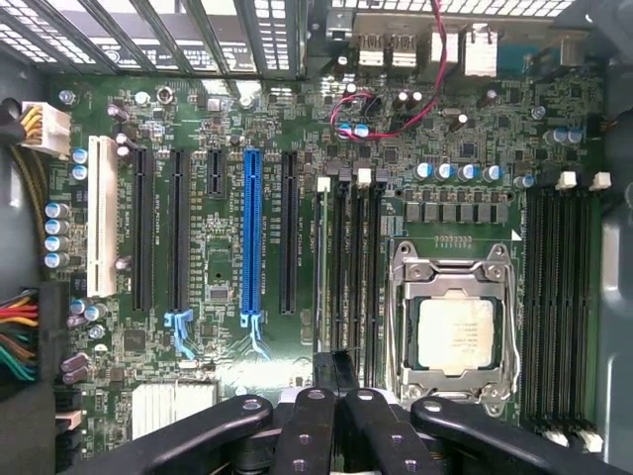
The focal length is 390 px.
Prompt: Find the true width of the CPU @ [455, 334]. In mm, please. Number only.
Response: 44

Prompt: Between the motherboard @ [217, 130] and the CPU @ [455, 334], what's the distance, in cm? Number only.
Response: 17.9

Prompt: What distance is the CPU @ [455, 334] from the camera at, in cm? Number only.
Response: 22.1

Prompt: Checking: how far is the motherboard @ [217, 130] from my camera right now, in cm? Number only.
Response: 22.1

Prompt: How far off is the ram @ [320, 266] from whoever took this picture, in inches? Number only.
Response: 8.8

